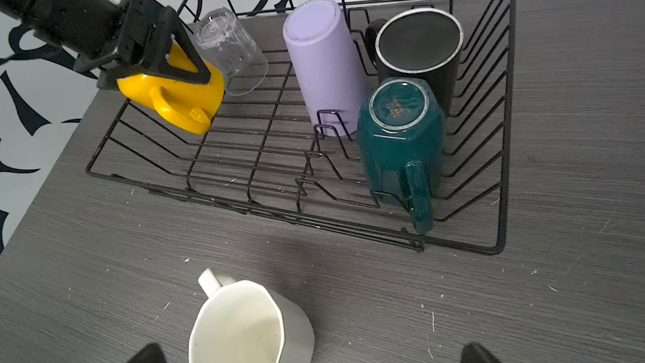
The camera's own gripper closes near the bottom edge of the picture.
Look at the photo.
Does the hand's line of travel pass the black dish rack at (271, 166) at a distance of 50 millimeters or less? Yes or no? No.
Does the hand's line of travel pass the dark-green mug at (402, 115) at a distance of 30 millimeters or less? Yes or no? No.
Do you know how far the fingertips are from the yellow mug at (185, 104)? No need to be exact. Approx. 32 centimeters.
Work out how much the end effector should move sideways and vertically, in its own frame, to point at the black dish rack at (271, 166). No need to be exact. 7 centimeters left and 9 centimeters down.
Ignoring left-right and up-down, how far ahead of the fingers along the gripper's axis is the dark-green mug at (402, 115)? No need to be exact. Approx. 18 centimeters.
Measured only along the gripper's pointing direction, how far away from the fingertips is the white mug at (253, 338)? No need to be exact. Approx. 15 centimeters.
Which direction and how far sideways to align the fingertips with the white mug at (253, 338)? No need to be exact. 7 centimeters left.
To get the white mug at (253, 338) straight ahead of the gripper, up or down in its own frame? Down.
